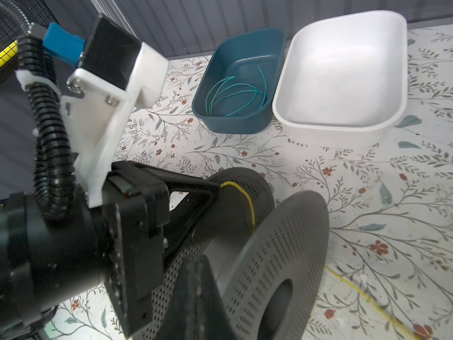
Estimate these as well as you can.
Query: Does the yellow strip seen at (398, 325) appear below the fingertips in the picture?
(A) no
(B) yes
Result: (B) yes
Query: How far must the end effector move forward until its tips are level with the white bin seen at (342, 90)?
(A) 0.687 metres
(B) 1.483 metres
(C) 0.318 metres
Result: (C) 0.318 metres
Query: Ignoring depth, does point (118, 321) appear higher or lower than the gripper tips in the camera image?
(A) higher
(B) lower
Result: (B) lower
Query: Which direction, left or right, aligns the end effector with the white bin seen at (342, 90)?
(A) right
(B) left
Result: (A) right
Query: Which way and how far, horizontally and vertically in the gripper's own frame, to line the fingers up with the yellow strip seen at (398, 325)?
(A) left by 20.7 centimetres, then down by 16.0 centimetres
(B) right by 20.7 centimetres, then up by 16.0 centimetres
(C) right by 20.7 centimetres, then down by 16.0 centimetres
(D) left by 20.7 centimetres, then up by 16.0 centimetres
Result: (C) right by 20.7 centimetres, then down by 16.0 centimetres
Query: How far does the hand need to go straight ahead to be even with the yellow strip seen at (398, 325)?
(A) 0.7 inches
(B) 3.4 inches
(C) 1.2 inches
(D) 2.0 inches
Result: (D) 2.0 inches
